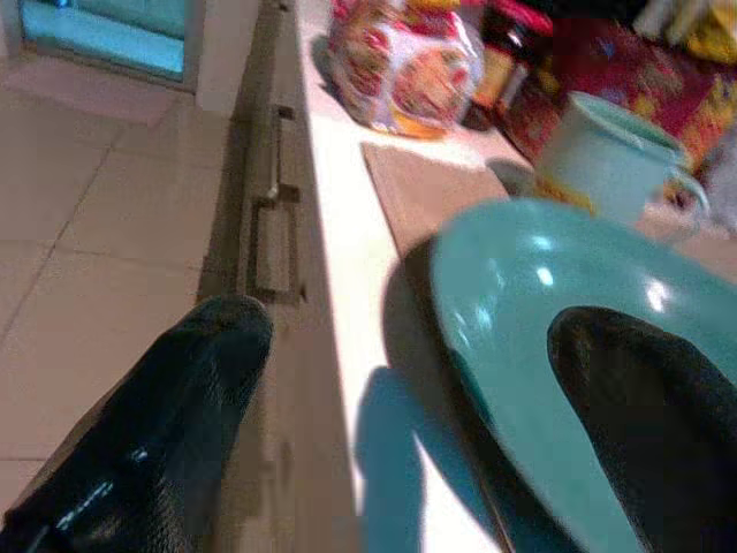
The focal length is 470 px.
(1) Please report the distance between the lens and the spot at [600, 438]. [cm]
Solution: 8.5cm.
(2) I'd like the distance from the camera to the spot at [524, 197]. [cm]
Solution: 35.4cm.
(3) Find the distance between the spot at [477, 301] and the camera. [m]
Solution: 0.195m.
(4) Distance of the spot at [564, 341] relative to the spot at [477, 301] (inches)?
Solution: 3.9in.
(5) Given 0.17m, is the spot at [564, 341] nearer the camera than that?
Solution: Yes.
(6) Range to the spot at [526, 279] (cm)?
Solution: 23.9cm.
